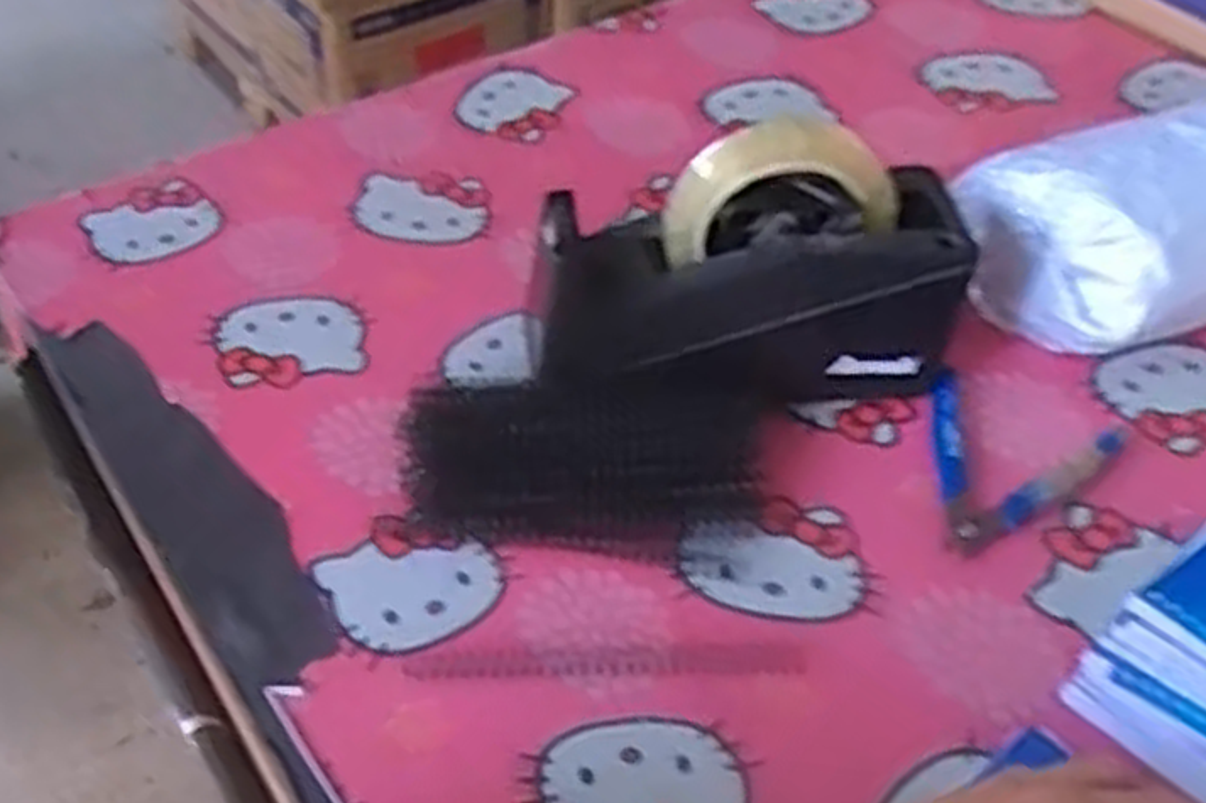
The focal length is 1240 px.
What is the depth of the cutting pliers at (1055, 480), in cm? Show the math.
Opposite edges: (931, 439), (1127, 439)
Real span across the view ≈ 9.1 cm
Apparent span = 1127 - 931 = 196 px
Distance = focal length * real span / apparent span = 1240 * 9.1 / 196 = 57.6 cm
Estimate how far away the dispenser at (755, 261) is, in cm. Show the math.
Opposite edges: (537, 261), (977, 261)
Real span across the view ≈ 21.1 cm
Apparent span = 977 - 537 = 440 px
Distance = focal length * real span / apparent span = 1240 * 21.1 / 440 = 59.5 cm
